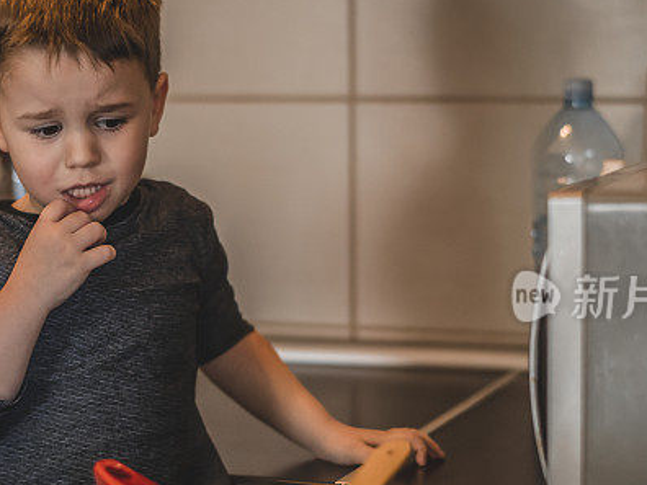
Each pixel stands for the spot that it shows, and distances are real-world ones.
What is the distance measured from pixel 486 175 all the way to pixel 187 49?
16.0 inches

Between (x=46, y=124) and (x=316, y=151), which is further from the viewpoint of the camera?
(x=316, y=151)

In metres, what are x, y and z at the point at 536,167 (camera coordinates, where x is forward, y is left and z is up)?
(1.67, -0.25, 0.09)

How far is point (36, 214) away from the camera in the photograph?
119cm

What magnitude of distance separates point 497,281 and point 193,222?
0.56 meters

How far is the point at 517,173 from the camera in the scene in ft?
5.56

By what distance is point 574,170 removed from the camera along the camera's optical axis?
161cm

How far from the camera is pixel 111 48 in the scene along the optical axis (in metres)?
1.12

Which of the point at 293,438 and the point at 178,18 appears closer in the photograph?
the point at 293,438

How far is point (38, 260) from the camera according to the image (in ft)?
3.43

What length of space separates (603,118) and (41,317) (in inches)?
31.8

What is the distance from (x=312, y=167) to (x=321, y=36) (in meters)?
0.16

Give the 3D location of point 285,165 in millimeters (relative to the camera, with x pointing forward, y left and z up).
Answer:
(1771, 48, 96)

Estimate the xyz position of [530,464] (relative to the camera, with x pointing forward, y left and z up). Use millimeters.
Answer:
(1183, -171, -184)

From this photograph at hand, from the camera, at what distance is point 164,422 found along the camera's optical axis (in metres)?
1.18

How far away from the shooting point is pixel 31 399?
114cm

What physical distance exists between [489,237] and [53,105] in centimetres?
75

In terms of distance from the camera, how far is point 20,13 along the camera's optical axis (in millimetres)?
1113

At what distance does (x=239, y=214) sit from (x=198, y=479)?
633mm

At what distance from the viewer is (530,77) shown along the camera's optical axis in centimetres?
168

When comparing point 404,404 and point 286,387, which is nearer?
point 286,387
